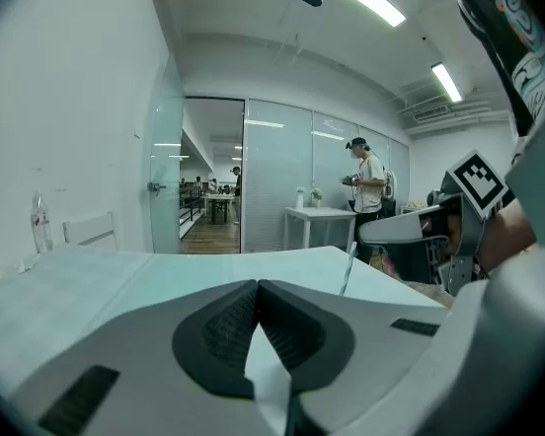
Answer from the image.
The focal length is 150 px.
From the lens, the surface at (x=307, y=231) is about 1.62 metres away.
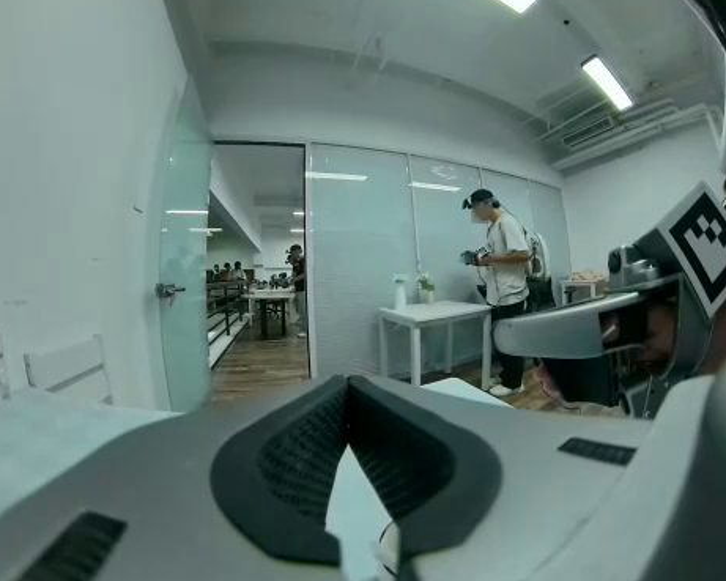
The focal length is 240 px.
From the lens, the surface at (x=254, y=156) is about 2.11 metres away.
